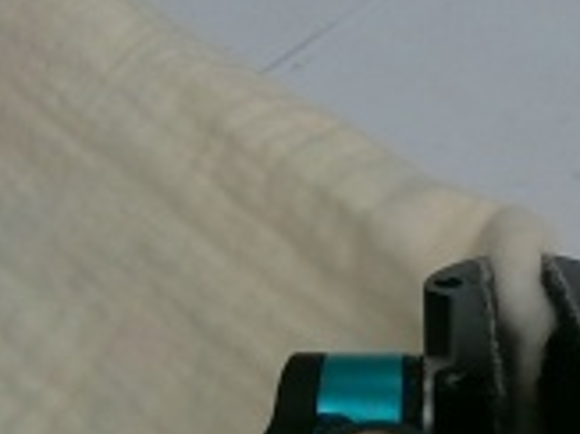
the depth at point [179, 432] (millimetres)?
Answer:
About 138 mm.
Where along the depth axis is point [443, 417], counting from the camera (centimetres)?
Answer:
I'd say 7.5 cm.
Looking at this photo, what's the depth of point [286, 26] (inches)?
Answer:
Maybe 8.9 in.
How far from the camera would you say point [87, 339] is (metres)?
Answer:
Depth: 0.162 m.
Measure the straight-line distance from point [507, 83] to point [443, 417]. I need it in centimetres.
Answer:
About 13.7 cm, straight-line.
